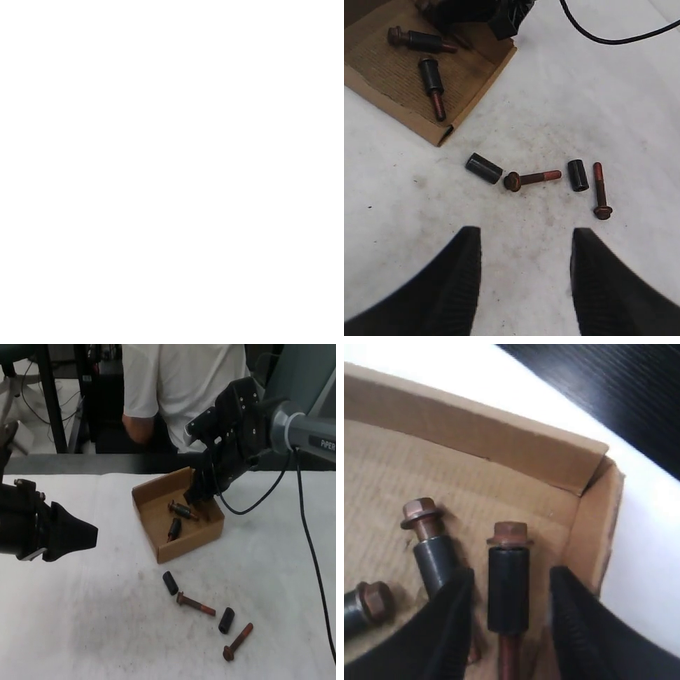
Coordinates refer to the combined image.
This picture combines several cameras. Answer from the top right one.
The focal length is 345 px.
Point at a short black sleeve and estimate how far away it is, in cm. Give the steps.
Position in the image: (484, 168)
Opposite edges: (468, 160), (500, 178)
Size in pixels = sqrt((500 - 468)^2 + (178 - 160)^2) = 37 px
Physical size ≈ 3.5 cm
Distance from the camera = focal length * physical size / size in pixels = 345 * 3.5 / 37 = 32.6 cm
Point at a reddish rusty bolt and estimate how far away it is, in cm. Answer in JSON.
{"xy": [532, 180], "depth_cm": 35.9}
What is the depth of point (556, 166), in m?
0.40
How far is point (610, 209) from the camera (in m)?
0.38
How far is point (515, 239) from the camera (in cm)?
32.8
